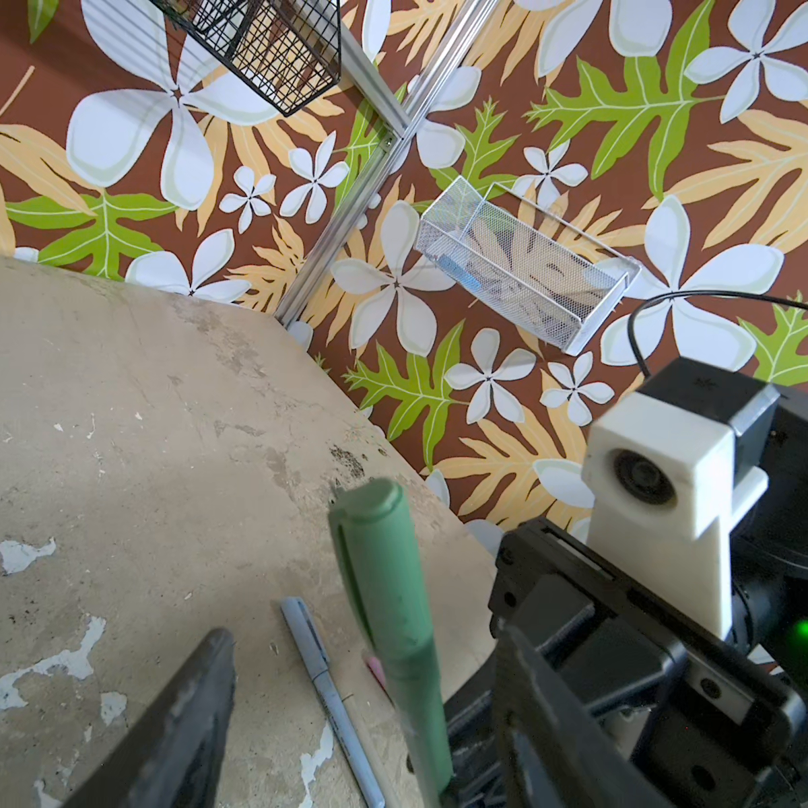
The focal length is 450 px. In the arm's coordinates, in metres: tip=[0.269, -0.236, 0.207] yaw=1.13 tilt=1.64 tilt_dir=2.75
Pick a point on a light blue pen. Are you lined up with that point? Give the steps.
Light blue pen: at (292, 607)
Where the gripper would land if lowered vertically: (359, 661)
Gap right in the picture ≈ 0.066 m (measured parallel to the ground, though from here the point appears left of the landing spot)
Gap up in the picture ≈ 0.198 m
Picture right, in the arm's axes = (cos(yaw), sin(yaw)) = (cos(1.13), sin(1.13)) = (0.427, 0.904)
Picture up, in the arm's axes = (-sin(yaw), cos(yaw)) = (-0.904, 0.427)
Move = gap right × picture right + gap up × picture up = 0.066 × (0.427, 0.904) + 0.198 × (-0.904, 0.427) = (-0.151, 0.144) m
New position = tip + move = (0.269, -0.236) + (-0.151, 0.144) = (0.118, -0.092) m
Length of the move = √((-0.151)² + 0.144²) = 0.209 m
Lined up (within 0.02 m)? 0.209 ≥ 0.02, so no
